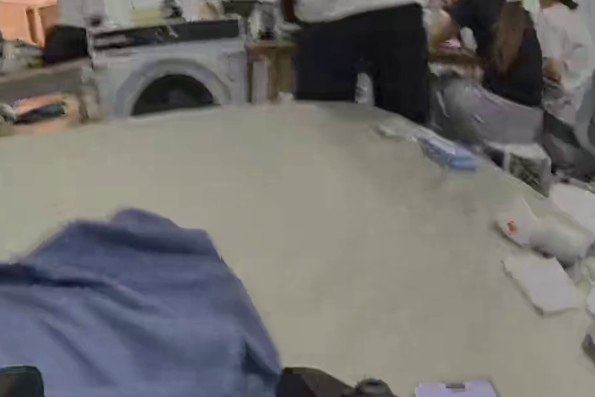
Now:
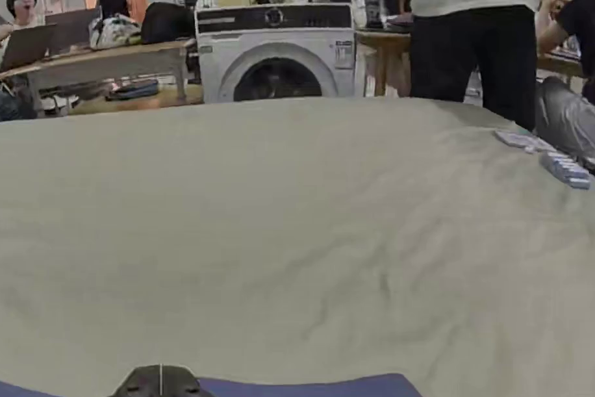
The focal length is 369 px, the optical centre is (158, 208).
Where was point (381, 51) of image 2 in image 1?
[273, 59]
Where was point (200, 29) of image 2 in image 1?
[95, 49]
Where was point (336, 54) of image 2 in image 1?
[228, 66]
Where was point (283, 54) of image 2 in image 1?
[176, 69]
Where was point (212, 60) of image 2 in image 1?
[107, 78]
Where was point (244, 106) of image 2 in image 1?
[137, 121]
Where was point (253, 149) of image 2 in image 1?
[129, 162]
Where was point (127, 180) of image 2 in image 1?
[9, 200]
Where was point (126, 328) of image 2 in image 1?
out of view
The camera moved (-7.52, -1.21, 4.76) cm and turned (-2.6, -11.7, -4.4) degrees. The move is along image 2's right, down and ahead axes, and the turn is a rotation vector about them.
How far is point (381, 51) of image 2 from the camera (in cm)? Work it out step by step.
Match in image 1: (273, 59)
Lens distortion: too large to triangulate
Depth ~ 111.9 cm
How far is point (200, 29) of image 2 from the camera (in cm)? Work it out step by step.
Match in image 1: (95, 49)
Lens distortion: too large to triangulate
Depth ~ 128.1 cm
